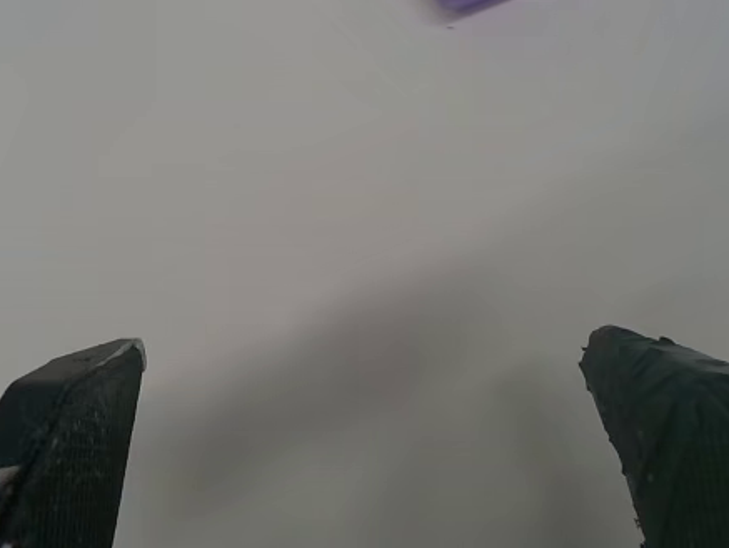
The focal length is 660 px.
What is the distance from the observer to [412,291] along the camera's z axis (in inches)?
5.62

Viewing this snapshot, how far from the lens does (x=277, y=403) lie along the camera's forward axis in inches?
5.21

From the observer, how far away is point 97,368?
0.081 metres

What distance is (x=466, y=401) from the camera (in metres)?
0.127

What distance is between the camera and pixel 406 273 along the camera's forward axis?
0.145 metres

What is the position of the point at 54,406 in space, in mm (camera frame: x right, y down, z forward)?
(-34, 14, 69)

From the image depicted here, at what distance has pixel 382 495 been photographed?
0.121m

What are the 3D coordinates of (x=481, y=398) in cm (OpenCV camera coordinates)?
(2.2, 2.4, 12.7)

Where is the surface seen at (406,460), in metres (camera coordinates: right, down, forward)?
(0.008, 0.035, 0.124)

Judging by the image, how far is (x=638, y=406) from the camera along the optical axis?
8.9 cm

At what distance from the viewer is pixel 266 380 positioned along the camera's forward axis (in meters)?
0.135

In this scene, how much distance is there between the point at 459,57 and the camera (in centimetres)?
17.5
